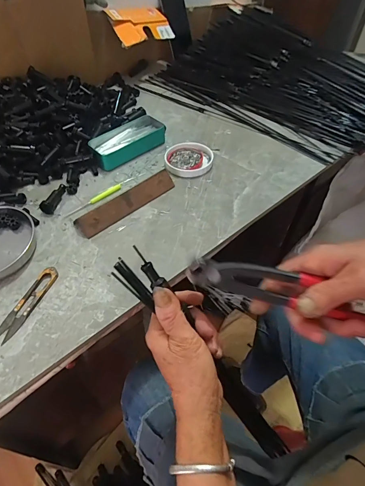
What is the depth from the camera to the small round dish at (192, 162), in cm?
58.3
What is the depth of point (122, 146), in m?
0.605
